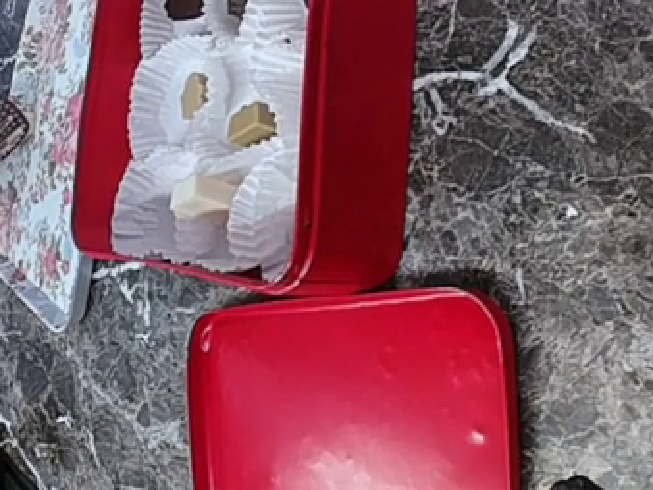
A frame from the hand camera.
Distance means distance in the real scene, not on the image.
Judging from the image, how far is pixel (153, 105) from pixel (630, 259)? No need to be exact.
I'd say 11 inches.

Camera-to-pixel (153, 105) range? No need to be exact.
14 inches from the camera.

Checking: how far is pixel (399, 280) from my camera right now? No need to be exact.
11 inches or so.

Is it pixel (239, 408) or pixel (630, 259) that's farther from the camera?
My answer is pixel (239, 408).

